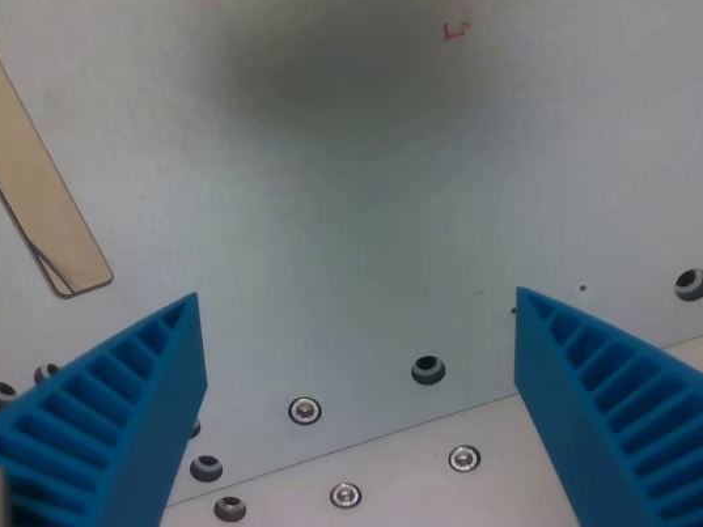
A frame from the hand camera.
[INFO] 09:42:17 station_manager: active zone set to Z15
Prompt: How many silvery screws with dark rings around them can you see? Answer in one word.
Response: Three

Prompt: Which of these is closer to the viewer: the spot at [475, 509] or the grey worktop located at [360, 166]?
Response: grey worktop located at [360, 166]

Prompt: I'd like to know the distance between the grey worktop located at [360, 166] and the spot at [507, 523]. [cm]
Response: 18.3

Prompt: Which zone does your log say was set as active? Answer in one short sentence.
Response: The active zone was set to Z15.

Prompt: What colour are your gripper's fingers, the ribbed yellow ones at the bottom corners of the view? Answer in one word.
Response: Blue

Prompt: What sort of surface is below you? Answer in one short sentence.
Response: It's a flat, greyish surface with holes and screws in it.

